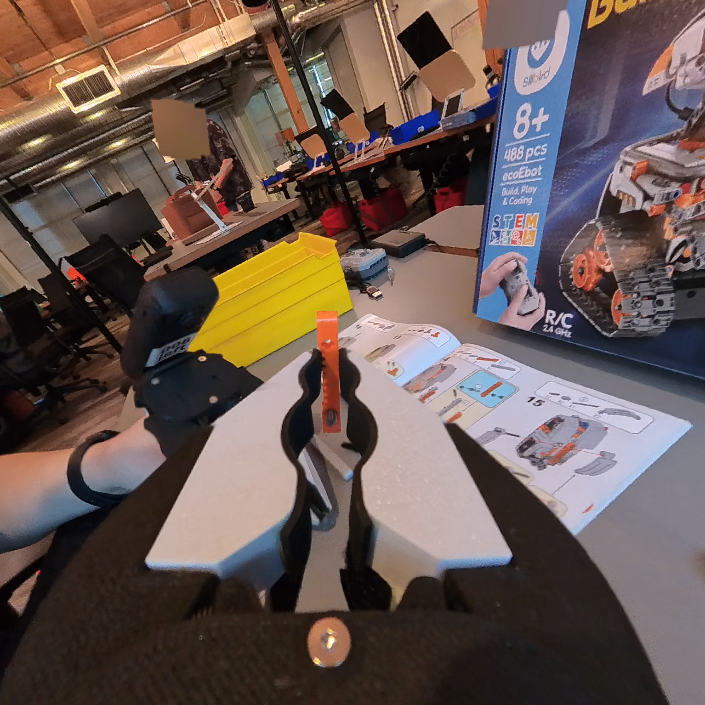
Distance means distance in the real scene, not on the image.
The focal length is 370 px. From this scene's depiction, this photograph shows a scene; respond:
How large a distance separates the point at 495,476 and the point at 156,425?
0.229 meters

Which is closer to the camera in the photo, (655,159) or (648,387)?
(655,159)

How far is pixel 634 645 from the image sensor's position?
5.2 centimetres

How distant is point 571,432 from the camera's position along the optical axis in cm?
24.2

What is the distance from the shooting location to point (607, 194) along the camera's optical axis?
252 millimetres

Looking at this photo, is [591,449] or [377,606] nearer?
[377,606]

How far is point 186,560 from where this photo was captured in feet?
0.197

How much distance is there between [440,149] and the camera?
2563 millimetres

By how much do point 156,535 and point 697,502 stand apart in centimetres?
24.1

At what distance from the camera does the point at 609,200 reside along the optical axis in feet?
0.826

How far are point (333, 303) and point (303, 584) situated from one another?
39.8 cm

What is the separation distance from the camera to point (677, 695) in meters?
0.130

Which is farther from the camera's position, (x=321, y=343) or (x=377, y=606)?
(x=377, y=606)

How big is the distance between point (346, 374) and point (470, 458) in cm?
5.6

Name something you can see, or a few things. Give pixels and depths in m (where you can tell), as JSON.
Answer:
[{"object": "yellow bin", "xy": [276, 297], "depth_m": 0.514}, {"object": "open instruction booklet", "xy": [515, 401], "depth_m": 0.282}, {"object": "large toy box", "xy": [639, 158], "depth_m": 0.235}, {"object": "orange beam", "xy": [328, 373]}]

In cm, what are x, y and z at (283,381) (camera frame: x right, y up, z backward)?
(-2.2, -0.9, -11.2)

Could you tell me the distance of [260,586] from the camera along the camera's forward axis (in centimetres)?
6.7

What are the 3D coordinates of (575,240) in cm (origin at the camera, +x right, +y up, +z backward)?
(15.3, 7.5, -27.3)
